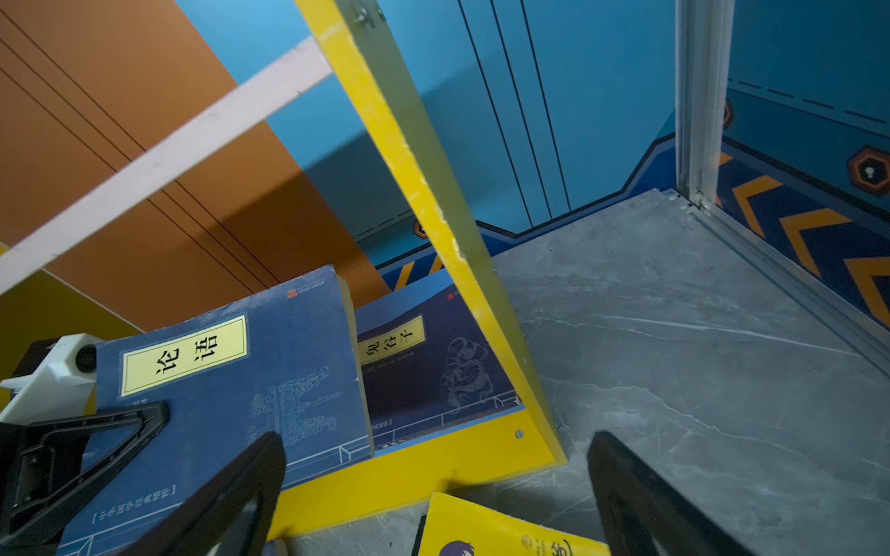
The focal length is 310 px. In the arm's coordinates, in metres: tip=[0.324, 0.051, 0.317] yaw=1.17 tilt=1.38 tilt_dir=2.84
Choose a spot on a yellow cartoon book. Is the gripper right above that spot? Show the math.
Yellow cartoon book: pixel (467, 529)
Where the gripper would land: below the image
Gap right in the image ≈ -0.096 m
Gap up in the image ≈ 0.045 m
Image right, in the arm's axes = (cos(yaw), sin(yaw)) = (cos(1.17), sin(1.17)) = (0.390, 0.921)
Image up, in the arm's axes = (-sin(yaw), cos(yaw)) = (-0.921, 0.390)
Move = gap right × image right + gap up × image up = -0.096 × (0.390, 0.921) + 0.045 × (-0.921, 0.390) = (-0.079, -0.071) m
Goal = tip + move = (0.324, 0.051) + (-0.079, -0.071) = (0.245, -0.020) m
Length of the move = √((-0.079)² + (-0.071)²) = 0.106 m
Lined up (within 0.02 m)? 0.106 ≥ 0.02, so no
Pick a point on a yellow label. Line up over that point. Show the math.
Yellow label: pixel (159, 363)
Where the gripper would land: below the image
Gap right in the image ≈ -0.225 m
Gap up in the image ≈ 0.099 m
Image right, in the arm's axes = (cos(yaw), sin(yaw)) = (cos(1.17), sin(1.17)) = (0.390, 0.921)
Image up, in the arm's axes = (-sin(yaw), cos(yaw)) = (-0.921, 0.390)
Move = gap right × image right + gap up × image up = -0.225 × (0.390, 0.921) + 0.099 × (-0.921, 0.390) = (-0.179, -0.169) m
Goal = tip + move = (0.324, 0.051) + (-0.179, -0.169) = (0.145, -0.118) m
Length of the move = √((-0.179)² + (-0.169)²) = 0.246 m
Already lined up (within 0.02 m)? 0.246 ≥ 0.02, so no
